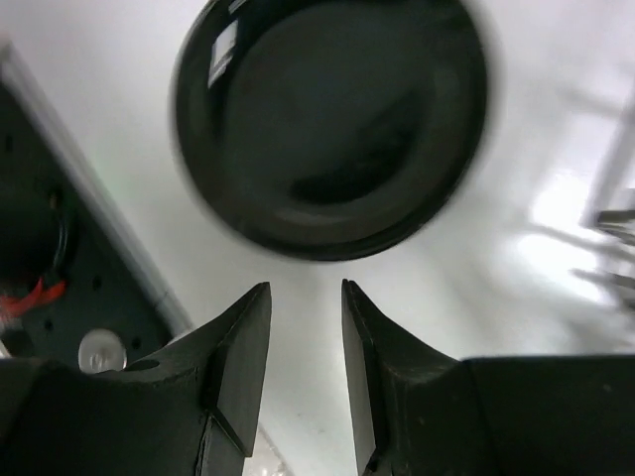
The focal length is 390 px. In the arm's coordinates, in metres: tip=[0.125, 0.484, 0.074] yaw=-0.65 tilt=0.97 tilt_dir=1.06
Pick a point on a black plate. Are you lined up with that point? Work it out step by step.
Black plate: pixel (332, 124)
Where the gripper would land if lowered straight down: (329, 287)
Error right in the image ≈ 0.005 m
Error up in the image ≈ 0.079 m
Image right, in the arm's axes = (cos(yaw), sin(yaw)) = (cos(-0.65), sin(-0.65)) = (0.796, -0.605)
Image up, in the arm's axes = (-sin(yaw), cos(yaw)) = (0.605, 0.796)
Move = error right × image right + error up × image up = 0.005 × (0.796, -0.605) + 0.079 × (0.605, 0.796) = (0.052, 0.060) m
New position = tip + move = (0.125, 0.484) + (0.052, 0.060) = (0.177, 0.544) m
Length of the move = √(0.052² + 0.060²) = 0.079 m
Lined up (within 0.02 m)? 0.079 ≥ 0.02, so no
